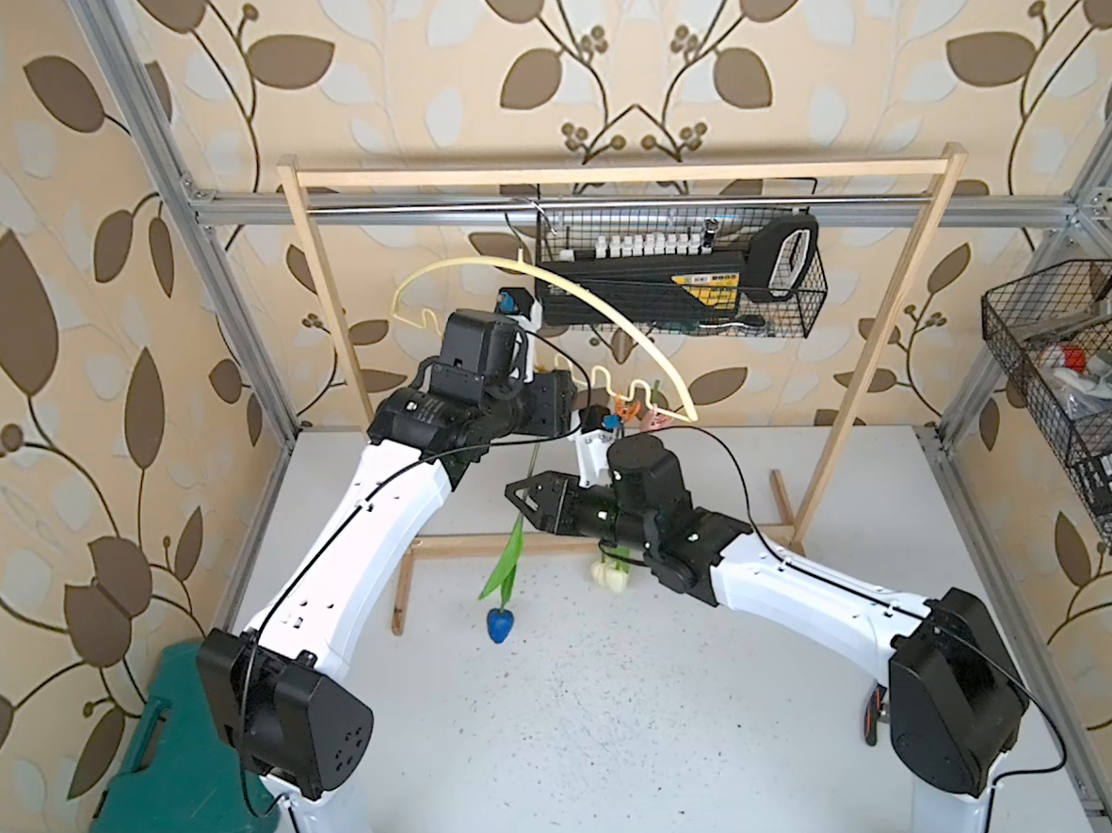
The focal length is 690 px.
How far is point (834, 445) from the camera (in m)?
0.89
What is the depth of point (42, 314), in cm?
72.3
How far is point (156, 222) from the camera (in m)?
0.90
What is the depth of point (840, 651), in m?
0.56
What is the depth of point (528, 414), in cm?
69.3
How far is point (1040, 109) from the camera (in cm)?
84.7
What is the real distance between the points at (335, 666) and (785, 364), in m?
0.92
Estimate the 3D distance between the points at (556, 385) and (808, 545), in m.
0.55
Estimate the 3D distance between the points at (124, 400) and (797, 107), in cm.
89.6
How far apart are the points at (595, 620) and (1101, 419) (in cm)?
63.7
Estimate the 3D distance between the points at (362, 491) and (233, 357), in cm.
73.2
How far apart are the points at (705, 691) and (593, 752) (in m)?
0.17
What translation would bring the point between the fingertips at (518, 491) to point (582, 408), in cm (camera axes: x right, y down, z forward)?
7.6, -9.4, -4.7
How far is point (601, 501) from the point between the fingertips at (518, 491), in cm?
13.3
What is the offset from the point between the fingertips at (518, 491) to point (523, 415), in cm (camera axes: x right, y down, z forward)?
1.8, -7.3, -14.4
